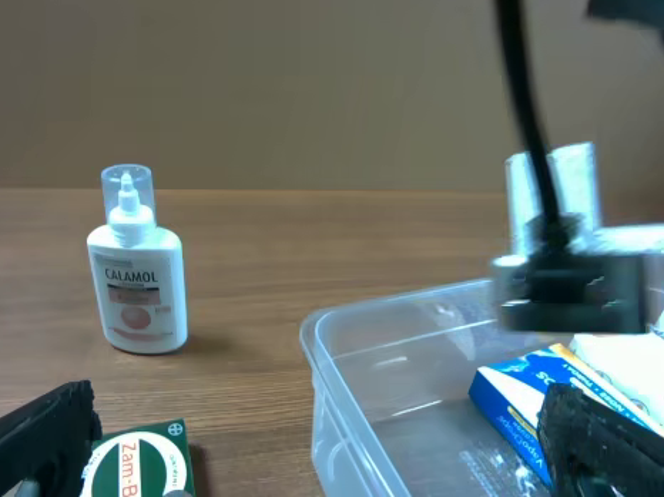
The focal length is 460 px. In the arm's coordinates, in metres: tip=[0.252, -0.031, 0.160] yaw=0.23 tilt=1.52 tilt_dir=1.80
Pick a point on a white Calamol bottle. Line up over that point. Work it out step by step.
White Calamol bottle: at (137, 285)
Going straight down, the gripper lands: below the image
Offset right in the image: about -0.112 m
Offset up in the image: about 0.188 m
Image right, in the arm's axes = (cos(yaw), sin(yaw)) = (cos(0.23), sin(0.23)) = (0.974, 0.228)
Image up, in the arm's axes = (-sin(yaw), cos(yaw)) = (-0.228, 0.974)
Move = offset right * image right + offset up * image up = -0.112 * (0.974, 0.228) + 0.188 * (-0.228, 0.974) = (-0.152, 0.158) m
Goal = tip + move = (0.252, -0.031) + (-0.152, 0.158) = (0.100, 0.127) m
Length of the move = sqrt((-0.152)^2 + 0.158^2) = 0.219 m
Lined up before moving (within 0.02 m)? 0.219 >= 0.02, so no
